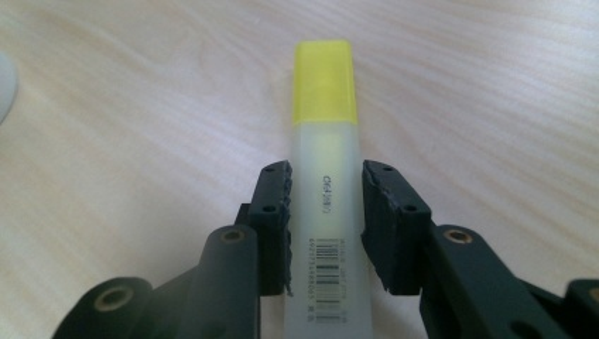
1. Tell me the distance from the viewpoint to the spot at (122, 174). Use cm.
12.1 cm
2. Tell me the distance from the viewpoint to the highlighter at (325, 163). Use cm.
9.5 cm
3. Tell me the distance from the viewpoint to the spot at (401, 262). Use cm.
7.3 cm
